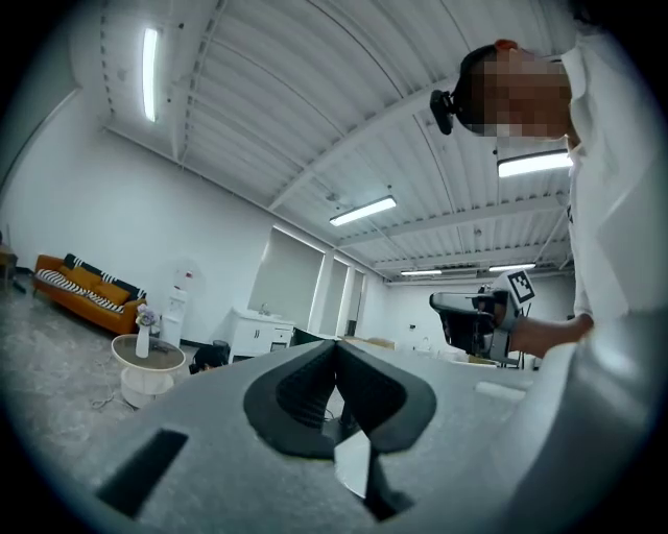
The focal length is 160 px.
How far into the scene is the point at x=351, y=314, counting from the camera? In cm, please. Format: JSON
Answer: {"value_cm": 472.3}
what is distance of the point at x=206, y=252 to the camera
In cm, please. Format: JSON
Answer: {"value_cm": 224.5}
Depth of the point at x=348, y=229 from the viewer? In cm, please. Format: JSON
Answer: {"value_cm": 361.5}
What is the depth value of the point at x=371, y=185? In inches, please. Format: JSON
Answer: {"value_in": 86.3}
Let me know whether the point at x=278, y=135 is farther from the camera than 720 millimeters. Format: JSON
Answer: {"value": true}
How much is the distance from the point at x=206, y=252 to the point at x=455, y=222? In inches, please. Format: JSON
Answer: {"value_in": 167.6}
